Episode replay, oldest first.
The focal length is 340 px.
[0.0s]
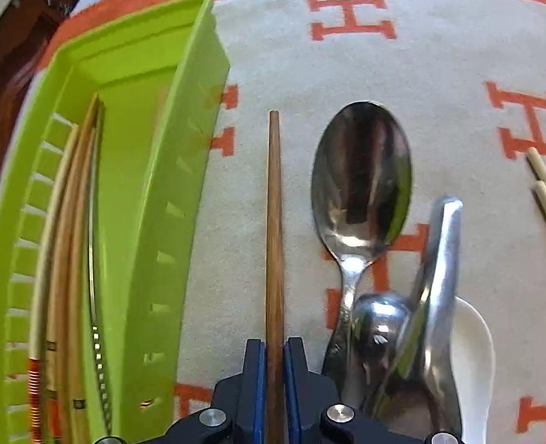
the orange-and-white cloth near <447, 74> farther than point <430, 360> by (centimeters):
4.8
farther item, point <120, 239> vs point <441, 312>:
point <120, 239>
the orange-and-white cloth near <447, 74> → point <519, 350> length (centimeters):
13.3
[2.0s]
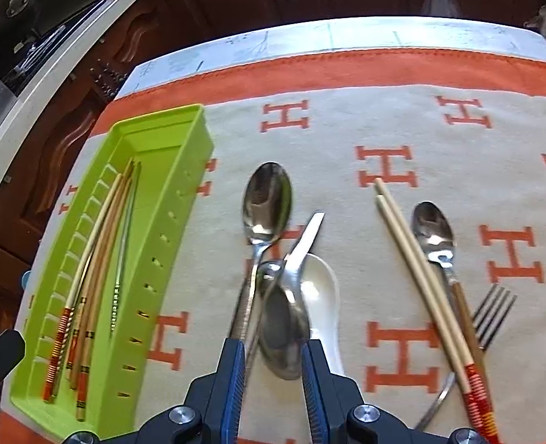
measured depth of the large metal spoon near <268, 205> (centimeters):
24.6
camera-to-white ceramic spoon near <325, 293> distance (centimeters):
21.1
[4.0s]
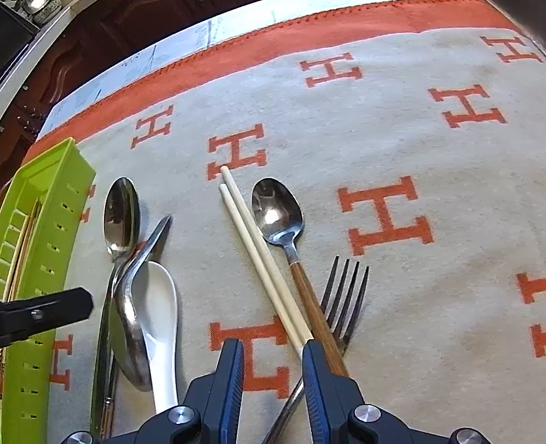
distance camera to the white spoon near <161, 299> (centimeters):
19.7
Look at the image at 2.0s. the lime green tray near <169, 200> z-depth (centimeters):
25.4
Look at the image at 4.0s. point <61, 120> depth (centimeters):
44.3
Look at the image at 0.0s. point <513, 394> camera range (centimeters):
9.9
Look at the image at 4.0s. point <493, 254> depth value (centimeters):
15.1
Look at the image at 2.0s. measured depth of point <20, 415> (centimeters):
23.0
